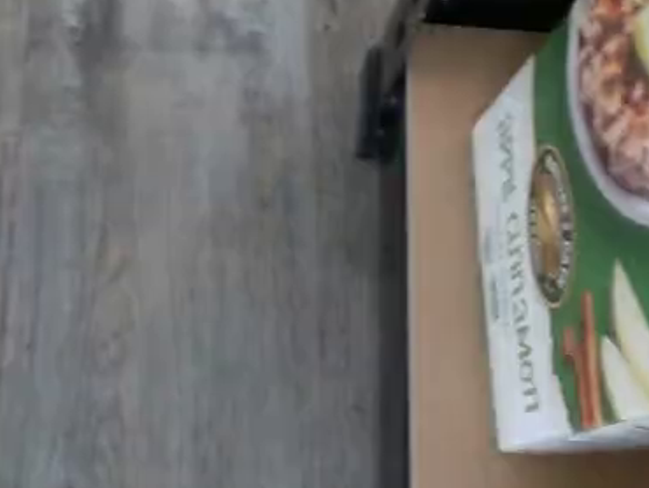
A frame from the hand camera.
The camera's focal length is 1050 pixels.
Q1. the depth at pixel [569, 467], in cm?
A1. 38.5 centimetres

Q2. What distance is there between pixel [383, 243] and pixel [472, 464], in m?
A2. 0.131 metres

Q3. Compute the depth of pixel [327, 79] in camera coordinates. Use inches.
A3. 19.8 inches

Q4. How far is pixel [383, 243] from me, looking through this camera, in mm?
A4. 483 millimetres

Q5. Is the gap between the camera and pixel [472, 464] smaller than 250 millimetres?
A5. no

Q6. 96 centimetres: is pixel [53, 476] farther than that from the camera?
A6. no

